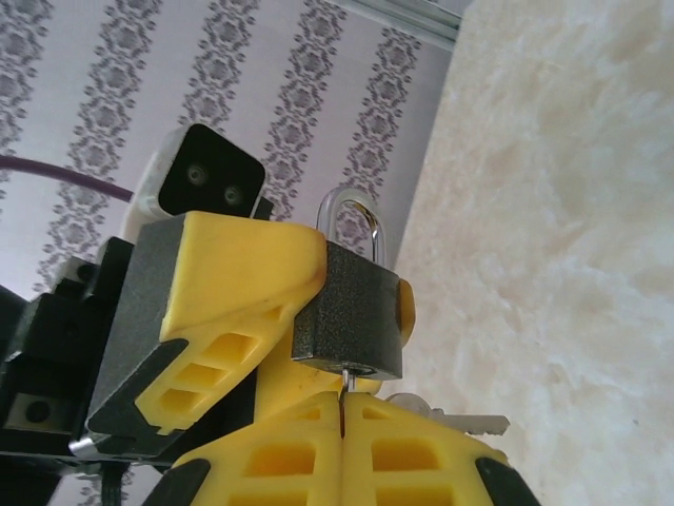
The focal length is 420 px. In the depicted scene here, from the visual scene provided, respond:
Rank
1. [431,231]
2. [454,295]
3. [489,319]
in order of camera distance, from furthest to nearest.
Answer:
1. [431,231]
2. [454,295]
3. [489,319]

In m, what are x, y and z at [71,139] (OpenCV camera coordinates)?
(-0.392, -0.173, 0.604)

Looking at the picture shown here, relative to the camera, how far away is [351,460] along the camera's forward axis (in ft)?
0.208

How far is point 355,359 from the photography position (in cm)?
9.3

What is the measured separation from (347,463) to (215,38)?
27.76 inches

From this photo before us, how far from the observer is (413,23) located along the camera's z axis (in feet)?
2.222

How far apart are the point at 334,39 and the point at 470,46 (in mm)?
222

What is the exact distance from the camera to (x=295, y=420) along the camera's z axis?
7.7 cm

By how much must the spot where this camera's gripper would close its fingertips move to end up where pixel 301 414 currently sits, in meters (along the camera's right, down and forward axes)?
(-0.007, -0.005, -0.014)

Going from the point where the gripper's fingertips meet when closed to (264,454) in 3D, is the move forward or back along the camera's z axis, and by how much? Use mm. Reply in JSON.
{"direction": "back", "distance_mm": 23}

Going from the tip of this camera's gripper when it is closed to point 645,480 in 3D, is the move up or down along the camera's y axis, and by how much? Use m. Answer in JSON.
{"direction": "down", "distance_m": 0.076}

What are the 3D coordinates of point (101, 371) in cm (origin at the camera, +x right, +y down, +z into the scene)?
(-6.0, 2.9, 10.5)

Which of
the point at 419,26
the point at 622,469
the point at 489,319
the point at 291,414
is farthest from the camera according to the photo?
the point at 419,26

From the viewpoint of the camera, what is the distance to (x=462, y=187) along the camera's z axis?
0.483 metres

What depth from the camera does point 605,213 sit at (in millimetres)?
271

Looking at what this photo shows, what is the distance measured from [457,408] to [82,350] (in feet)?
1.092

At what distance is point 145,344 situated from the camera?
0.308ft

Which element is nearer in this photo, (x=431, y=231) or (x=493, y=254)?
(x=493, y=254)

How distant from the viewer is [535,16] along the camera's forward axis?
16.62 inches

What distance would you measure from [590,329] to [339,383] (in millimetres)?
213

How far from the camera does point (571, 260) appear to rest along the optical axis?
0.290 metres

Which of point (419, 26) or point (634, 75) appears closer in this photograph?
point (634, 75)

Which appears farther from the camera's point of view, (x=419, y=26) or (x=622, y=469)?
(x=419, y=26)

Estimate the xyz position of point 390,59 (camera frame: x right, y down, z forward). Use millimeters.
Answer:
(88, -330, 688)

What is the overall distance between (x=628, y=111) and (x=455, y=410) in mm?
275

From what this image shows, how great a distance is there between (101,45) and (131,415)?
678mm

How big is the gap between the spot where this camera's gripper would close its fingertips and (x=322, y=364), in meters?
0.012
